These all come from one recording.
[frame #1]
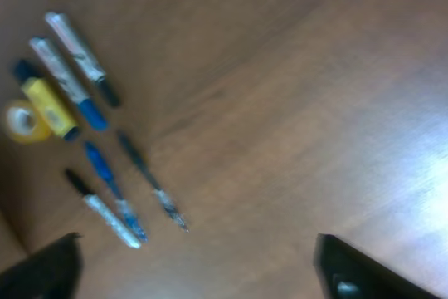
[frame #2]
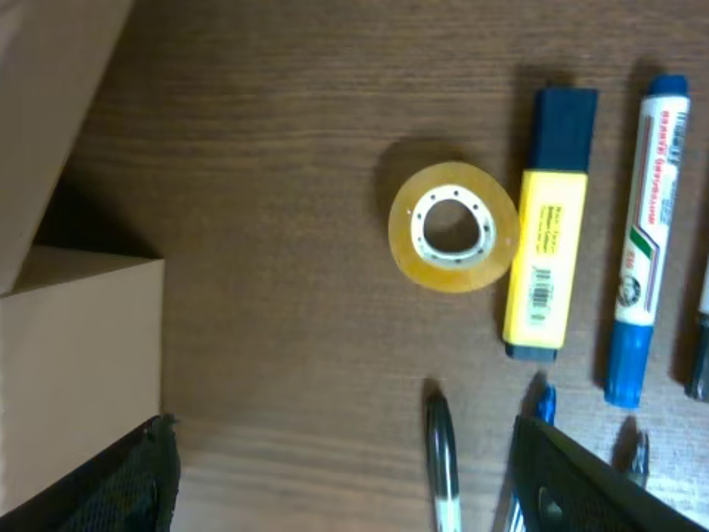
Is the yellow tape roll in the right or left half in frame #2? right
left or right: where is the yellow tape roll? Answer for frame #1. left
